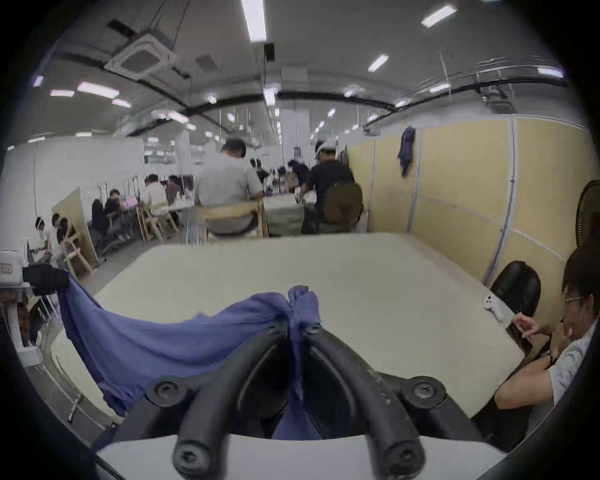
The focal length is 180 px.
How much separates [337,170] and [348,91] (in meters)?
5.95

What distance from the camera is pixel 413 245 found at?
989 mm

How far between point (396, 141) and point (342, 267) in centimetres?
176.2

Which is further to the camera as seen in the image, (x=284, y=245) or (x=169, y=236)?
(x=169, y=236)

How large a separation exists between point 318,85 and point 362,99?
1.67m

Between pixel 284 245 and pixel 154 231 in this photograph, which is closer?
pixel 284 245

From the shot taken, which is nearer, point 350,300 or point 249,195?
point 350,300

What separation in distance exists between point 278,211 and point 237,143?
1004 millimetres

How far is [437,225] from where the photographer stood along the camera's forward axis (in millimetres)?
1198

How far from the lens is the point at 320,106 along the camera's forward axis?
18.475 ft

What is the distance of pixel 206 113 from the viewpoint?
17.514 feet

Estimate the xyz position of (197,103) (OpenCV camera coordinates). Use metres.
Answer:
(-3.607, -4.832, 4.318)

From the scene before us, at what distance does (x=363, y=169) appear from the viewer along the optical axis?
2563mm

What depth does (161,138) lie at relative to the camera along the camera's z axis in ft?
16.52

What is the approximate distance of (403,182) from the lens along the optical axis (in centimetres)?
163.2

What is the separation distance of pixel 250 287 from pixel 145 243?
3372 mm

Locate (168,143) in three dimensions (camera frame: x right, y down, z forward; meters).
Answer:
(-5.429, -4.008, 5.277)

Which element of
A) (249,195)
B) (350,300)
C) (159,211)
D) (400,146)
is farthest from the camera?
(159,211)

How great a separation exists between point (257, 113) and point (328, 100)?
2826 mm

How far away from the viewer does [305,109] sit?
17.916 ft

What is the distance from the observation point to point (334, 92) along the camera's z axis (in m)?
4.80

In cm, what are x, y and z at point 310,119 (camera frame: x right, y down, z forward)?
(40.4, -461.5, 575.1)

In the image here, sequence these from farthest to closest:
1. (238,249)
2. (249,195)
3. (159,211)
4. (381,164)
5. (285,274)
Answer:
(159,211) > (381,164) > (249,195) > (238,249) > (285,274)
